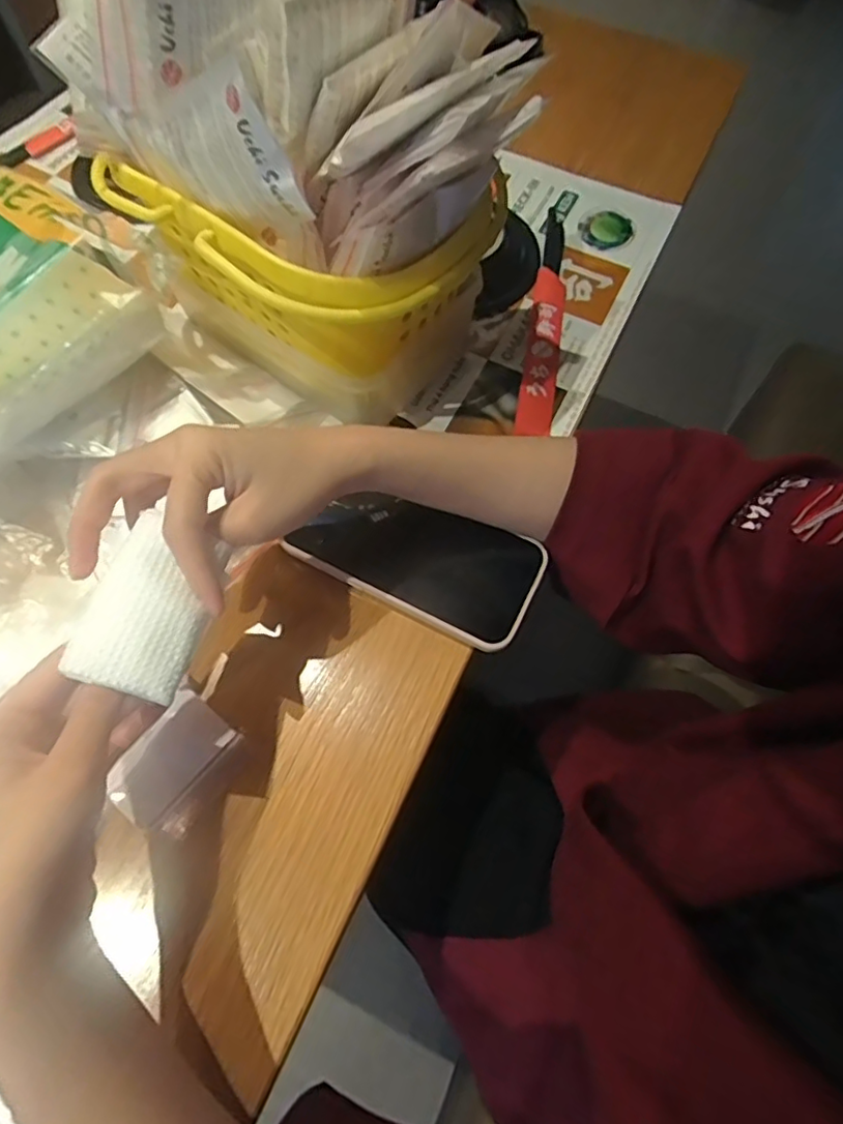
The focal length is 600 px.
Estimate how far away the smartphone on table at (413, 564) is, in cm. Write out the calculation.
Edges: (291, 533), (512, 642)
True size ≈ 16.0 cm
Size in pixels = √((512 - 291)² + (642 - 533)²) = 246 px
Depth = focal length · true size / size in pixels = 600 · 16.0 / 246 = 39.0 cm
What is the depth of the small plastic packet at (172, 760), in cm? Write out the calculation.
Edges: (213, 710), (120, 813)
True size ≈ 7.8 cm
Size in pixels = √((213 - 120)² + (813 - 710)²) = 139 px
Depth = focal length · true size / size in pixels = 600 · 7.8 / 139 = 33.7 cm
